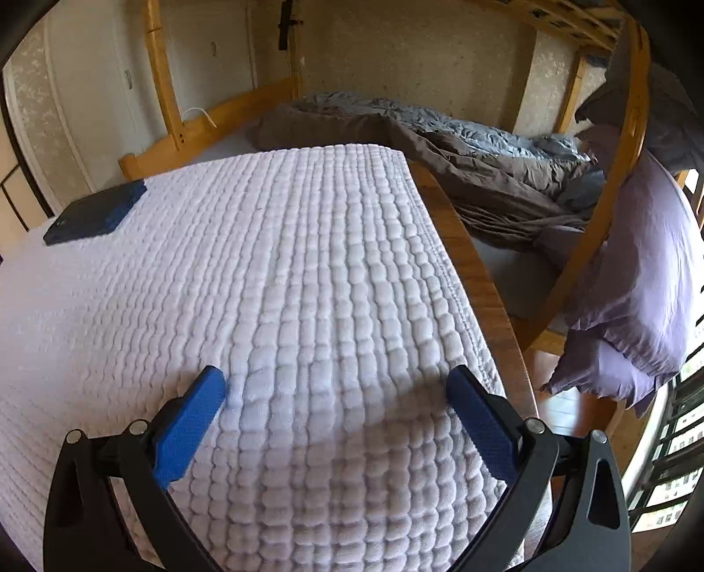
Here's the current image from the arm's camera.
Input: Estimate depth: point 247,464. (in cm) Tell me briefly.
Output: The z-distance from the camera to point 247,464 is 9.3 cm.
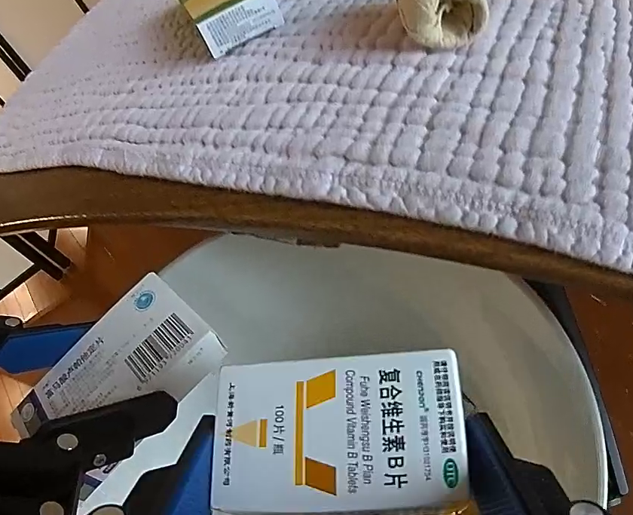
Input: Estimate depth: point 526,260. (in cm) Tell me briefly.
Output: The z-distance from the camera to point 526,260 is 12.7 cm.
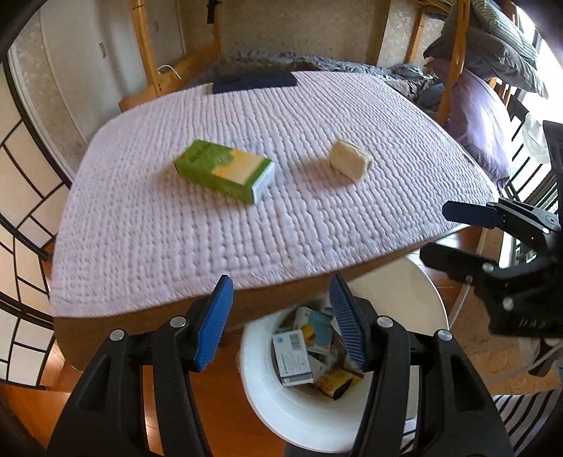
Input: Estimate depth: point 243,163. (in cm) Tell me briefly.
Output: The z-distance from the camera to point 243,163 is 19.0 cm.
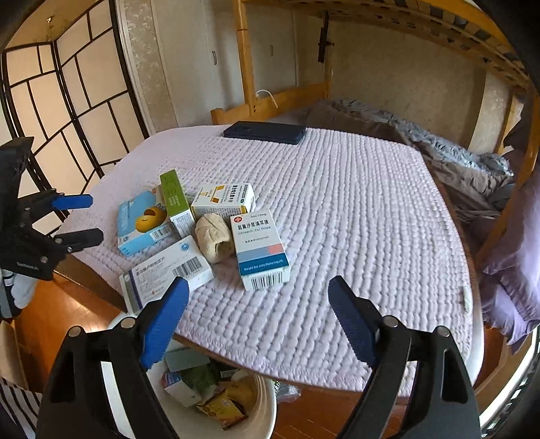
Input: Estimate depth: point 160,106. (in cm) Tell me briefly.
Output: The z-distance from the camera to point 160,106 is 116.5 cm.
